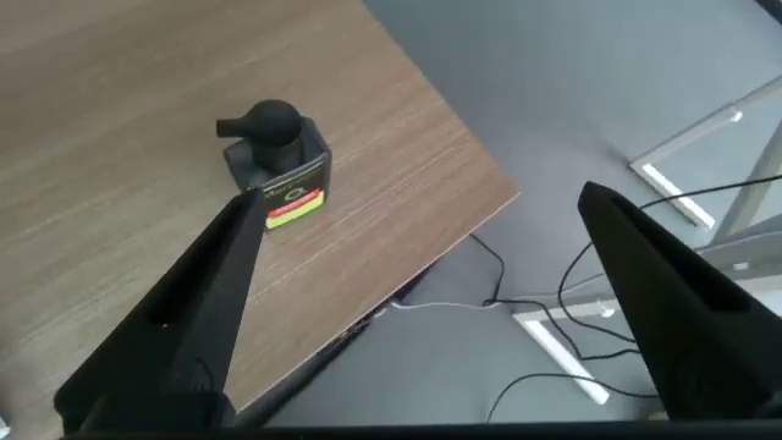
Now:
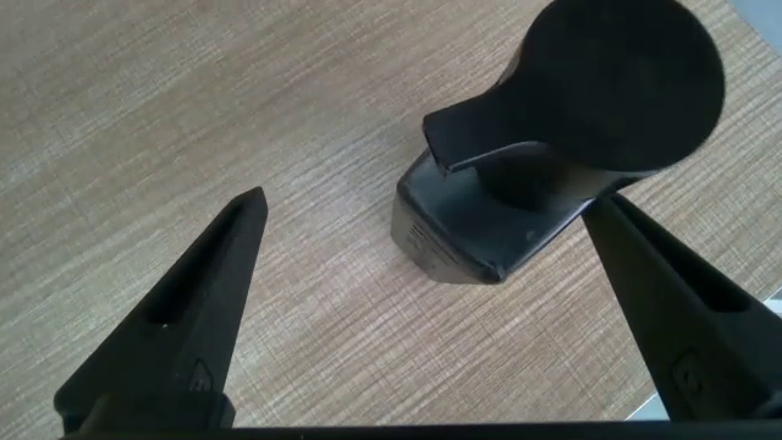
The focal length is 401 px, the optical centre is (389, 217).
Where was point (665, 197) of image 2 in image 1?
[404, 192]
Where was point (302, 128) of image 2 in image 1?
[199, 149]
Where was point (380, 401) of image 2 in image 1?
hidden
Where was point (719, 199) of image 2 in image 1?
[429, 194]
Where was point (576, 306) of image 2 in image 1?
[351, 247]
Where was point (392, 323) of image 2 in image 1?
hidden
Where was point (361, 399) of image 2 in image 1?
hidden
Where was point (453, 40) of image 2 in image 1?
hidden
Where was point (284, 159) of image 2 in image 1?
[187, 165]
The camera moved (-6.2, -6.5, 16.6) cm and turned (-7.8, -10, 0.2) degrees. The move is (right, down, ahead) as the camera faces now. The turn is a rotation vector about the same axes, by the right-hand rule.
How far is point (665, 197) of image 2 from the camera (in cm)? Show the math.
Same point in image 1: (404, 192)
Lens distortion: small
With the camera's turn undone = (404, 192) rotated by (7.8, 10, -0.2) degrees = (476, 135)
Parallax in x = 476 - 665 = -189 px
Pixels from centre = 476 - 389 = 87 px
Depth = (focal length * move right - pixels from centre * move ahead) / parallax = (401 * (-6.2) - 87 * 16.6) / (-189) = (-2486.2 - 1444.2) / (-189) = -3930.4 / (-189) = 20.8 cm
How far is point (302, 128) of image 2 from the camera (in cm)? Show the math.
Same point in image 1: (199, 149)
Lens distortion: small
With the camera's turn undone = (199, 149) rotated by (7.8, 10, -0.2) degrees = (274, 98)
Parallax in y = 98 - 128 = -30 px
Pixels from centre = 98 - 217 = -119 px
Depth = (focal length * move down - pixels from centre * move ahead) / parallax = (401 * (-6.5) - (-119) * 16.6) / (-30) = (-2606.5 - (-1975.4)) / (-30) = -631.1 / (-30) = 21.0 cm
